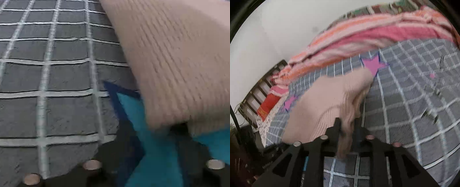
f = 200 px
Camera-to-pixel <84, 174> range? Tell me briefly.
The distance from the camera to pixel <84, 174> is 7.8 cm.
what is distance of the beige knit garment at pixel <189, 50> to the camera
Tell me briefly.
In camera coordinates, the beige knit garment at pixel <189, 50> has a depth of 12.5 cm.
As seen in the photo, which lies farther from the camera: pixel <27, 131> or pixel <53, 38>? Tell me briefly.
Checking pixel <27, 131> against pixel <53, 38>, the farther from the camera turns out to be pixel <53, 38>.
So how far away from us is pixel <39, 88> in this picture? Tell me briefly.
Pixel <39, 88> is at a depth of 15.4 cm.
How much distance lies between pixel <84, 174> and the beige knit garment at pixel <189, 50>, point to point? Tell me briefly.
The distance of pixel <84, 174> from the beige knit garment at pixel <189, 50> is about 9.9 cm.
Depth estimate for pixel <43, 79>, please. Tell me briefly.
The range from the camera to pixel <43, 79> is 16.0 cm.
